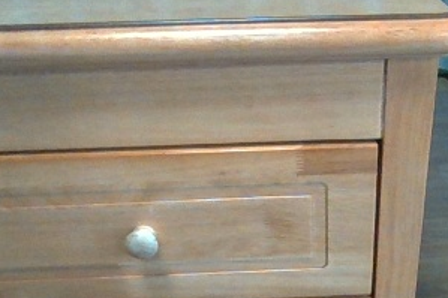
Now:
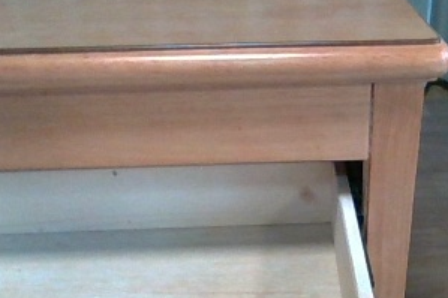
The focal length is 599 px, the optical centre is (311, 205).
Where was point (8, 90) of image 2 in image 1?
[14, 68]
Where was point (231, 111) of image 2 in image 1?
[241, 88]
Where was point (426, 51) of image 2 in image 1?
[441, 25]
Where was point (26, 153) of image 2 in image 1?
[33, 133]
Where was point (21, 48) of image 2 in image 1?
[28, 25]
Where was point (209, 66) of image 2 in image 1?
[219, 41]
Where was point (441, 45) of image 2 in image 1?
out of view
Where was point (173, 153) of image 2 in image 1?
[182, 132]
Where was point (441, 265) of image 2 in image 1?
out of view
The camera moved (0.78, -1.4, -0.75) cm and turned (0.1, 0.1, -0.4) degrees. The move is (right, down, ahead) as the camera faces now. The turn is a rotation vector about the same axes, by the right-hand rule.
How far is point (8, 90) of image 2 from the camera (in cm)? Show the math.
Match in image 1: (14, 68)
Lens distortion: small
Without the rotation = (14, 68) rotated by (-0.1, -0.1, 0.4) degrees = (14, 67)
Disparity in y = 67 − 90 = -23 px
Pixels from centre = 67 − 205 = -138 px
Depth = (focal length × move down − pixels from centre × move ahead) ÷ disparity = (599 × (-1.4) − (-138) × (-0.75)) ÷ (-23) = (-838.6 − 103.5) ÷ (-23) = -942.1 ÷ (-23) = 41.0 cm
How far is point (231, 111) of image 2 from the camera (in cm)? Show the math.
Match in image 1: (241, 88)
Lens distortion: small
Without the rotation = (241, 88) rotated by (-0.1, -0.1, 0.4) degrees = (241, 89)
Disparity in y = 89 − 111 = -22 px
Pixels from centre = 89 − 205 = -116 px
Depth = (focal length × move down − pixels from centre × move ahead) ÷ disparity = (599 × (-1.4) − (-116) × (-0.75)) ÷ (-22) = (-838.6 − 87) ÷ (-22) = -925.6 ÷ (-22) = 42.1 cm
